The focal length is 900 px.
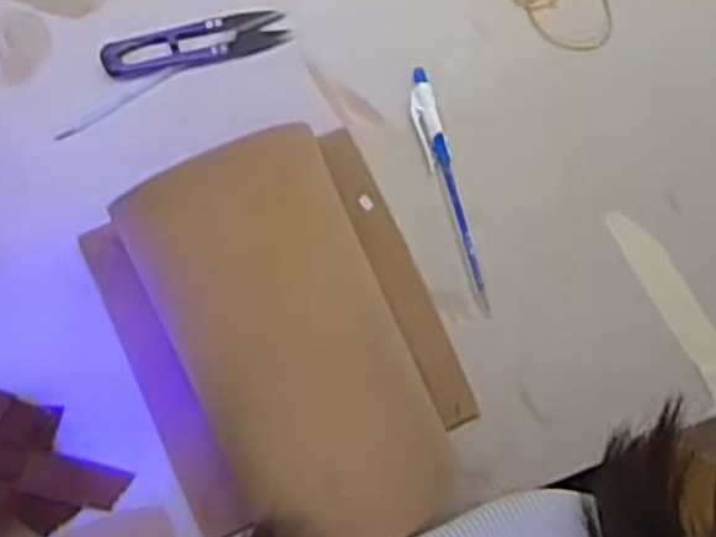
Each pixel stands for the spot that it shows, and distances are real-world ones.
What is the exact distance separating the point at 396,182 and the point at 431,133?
1.27 inches

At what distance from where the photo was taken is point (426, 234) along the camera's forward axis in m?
0.50

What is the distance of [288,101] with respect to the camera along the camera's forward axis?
492 millimetres

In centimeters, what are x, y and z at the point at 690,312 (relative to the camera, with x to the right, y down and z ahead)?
(18.1, 2.4, 51.0)

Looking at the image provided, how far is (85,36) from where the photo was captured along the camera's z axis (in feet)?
1.61

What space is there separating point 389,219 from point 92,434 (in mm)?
204

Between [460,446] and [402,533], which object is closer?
[402,533]

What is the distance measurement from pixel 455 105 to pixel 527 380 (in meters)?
0.16

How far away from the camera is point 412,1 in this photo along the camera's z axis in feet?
1.64

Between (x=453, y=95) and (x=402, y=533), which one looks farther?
(x=453, y=95)

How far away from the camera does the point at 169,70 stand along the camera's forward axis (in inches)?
19.22

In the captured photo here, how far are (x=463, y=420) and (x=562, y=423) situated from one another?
0.06m

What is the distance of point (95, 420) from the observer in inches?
19.42

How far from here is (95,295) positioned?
486 mm

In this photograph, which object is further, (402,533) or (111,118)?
(111,118)

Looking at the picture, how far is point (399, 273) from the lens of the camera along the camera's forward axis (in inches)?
19.51

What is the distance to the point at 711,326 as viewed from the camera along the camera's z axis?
0.51 m

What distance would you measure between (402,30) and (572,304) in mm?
179

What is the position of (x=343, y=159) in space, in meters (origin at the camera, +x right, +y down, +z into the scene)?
(-0.008, -0.059, 0.489)

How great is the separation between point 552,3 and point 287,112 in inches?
6.18

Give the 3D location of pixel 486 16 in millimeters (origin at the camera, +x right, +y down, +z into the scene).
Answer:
(70, -138, 501)
